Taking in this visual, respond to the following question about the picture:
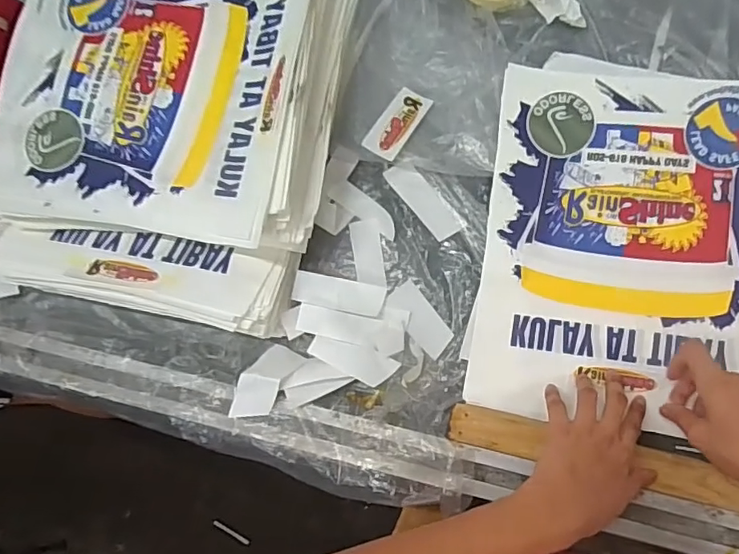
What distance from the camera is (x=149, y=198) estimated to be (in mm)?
634

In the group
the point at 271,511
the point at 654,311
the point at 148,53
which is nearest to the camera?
the point at 654,311

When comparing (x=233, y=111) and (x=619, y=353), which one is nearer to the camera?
(x=619, y=353)

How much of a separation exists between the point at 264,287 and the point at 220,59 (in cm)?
25.6

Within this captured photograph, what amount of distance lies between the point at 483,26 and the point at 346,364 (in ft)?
1.352

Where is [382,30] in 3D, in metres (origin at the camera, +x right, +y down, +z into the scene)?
(0.021, -0.279, 0.657)

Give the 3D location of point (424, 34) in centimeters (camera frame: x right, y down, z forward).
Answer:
(7.0, -27.8, 65.7)

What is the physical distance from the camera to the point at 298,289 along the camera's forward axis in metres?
0.623

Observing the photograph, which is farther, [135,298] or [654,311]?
[135,298]

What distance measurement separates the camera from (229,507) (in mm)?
1469

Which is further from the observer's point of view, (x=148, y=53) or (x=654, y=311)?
(x=148, y=53)

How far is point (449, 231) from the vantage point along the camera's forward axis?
0.605 meters

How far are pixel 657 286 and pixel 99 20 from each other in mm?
693

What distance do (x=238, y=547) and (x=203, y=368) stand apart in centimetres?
101.4

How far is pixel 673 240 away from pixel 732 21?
0.797 ft

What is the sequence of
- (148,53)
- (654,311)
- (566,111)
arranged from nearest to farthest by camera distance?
(654,311), (566,111), (148,53)

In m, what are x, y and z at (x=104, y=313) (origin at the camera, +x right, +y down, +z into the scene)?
(-0.308, 0.048, 0.698)

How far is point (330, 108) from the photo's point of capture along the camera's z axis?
60.8cm

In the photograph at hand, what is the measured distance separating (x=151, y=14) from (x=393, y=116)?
30.1 centimetres

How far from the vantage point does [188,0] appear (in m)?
0.683

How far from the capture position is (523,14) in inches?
24.67

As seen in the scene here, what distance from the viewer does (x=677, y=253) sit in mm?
535

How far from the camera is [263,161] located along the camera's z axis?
58.0 cm
